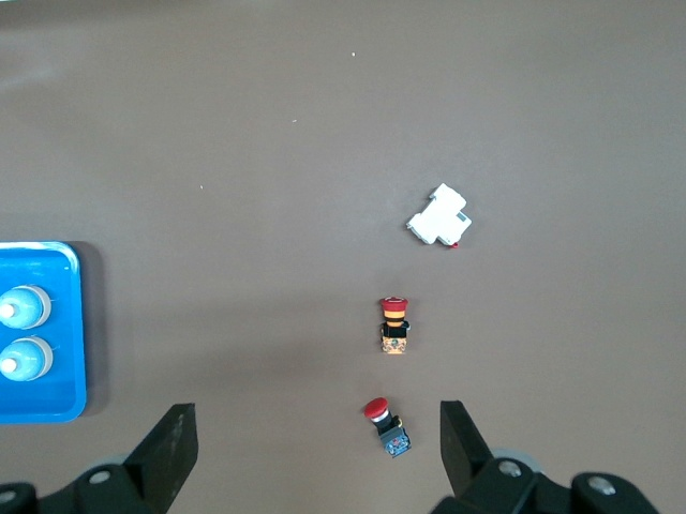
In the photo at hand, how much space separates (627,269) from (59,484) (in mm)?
915

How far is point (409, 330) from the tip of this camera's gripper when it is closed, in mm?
464

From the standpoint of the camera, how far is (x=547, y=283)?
0.607 metres

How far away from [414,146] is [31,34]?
0.581m

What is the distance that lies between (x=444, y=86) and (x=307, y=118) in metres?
0.204

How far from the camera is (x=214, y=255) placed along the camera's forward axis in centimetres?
61.1

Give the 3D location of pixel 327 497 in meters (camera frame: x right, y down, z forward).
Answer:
(-0.028, 0.363, 0.626)

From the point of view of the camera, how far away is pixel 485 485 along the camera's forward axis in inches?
3.87

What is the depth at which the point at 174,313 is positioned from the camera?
61.6 cm

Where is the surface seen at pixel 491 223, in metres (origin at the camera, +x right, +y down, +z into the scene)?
(0.213, -0.052, 0.604)

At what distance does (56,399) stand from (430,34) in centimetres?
77.6

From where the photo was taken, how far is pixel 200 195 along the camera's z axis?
608 mm

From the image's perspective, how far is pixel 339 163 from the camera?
60.3 cm

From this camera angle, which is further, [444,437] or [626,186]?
[626,186]

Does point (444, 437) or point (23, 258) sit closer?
point (444, 437)

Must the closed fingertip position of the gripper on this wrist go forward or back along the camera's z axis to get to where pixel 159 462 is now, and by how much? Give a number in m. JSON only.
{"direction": "back", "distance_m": 0.045}

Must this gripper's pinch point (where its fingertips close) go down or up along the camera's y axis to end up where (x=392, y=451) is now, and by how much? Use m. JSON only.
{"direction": "down", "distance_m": 0.220}

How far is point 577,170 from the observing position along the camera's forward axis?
1.966 ft

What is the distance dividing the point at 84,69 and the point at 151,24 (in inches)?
4.70

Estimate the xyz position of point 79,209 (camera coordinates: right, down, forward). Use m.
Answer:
(-0.394, -0.073, 0.610)

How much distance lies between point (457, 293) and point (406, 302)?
0.083 m

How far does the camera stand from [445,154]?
601mm

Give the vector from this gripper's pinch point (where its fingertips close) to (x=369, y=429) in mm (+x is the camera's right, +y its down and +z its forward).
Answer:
(46, 198, 457)

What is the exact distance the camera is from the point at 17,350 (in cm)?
57.1
